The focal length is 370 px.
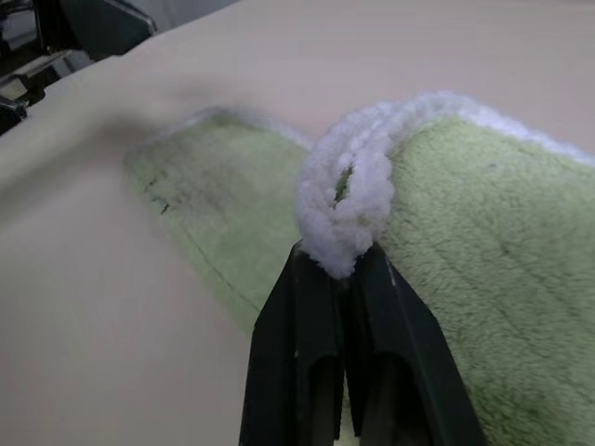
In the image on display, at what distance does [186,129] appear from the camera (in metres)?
0.308

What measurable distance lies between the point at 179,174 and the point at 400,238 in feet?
0.664

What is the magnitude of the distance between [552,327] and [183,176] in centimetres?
23.4

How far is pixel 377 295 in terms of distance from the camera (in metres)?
0.066

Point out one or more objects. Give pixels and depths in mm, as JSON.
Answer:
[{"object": "white edging", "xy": [358, 199], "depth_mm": 79}]

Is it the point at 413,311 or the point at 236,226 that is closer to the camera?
the point at 413,311

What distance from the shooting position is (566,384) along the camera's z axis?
76 mm

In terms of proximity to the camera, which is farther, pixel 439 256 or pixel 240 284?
pixel 240 284

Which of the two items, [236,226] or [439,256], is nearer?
[439,256]

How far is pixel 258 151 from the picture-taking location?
265mm

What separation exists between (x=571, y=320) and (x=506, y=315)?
1.4cm

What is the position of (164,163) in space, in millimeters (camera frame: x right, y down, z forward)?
(-98, -44, 278)

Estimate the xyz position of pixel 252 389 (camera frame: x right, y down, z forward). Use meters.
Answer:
(-0.007, 0.027, 0.058)

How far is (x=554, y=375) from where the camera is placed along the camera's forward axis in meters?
0.077

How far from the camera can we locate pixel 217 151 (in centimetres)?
27.6

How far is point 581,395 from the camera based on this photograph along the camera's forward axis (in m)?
0.075

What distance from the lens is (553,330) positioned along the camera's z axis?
0.082 meters
